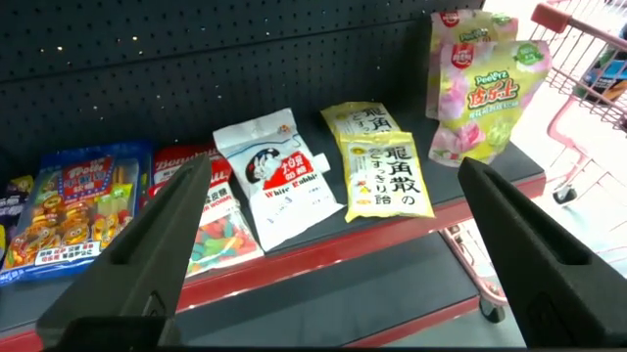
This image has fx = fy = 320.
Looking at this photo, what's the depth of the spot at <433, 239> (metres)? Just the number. 0.917
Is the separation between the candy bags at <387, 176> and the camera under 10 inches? no
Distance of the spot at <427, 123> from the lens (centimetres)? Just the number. 64.4
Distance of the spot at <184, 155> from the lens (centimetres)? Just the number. 56.9
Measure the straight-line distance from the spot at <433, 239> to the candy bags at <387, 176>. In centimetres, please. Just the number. 49.0
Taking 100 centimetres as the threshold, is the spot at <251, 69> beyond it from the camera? no
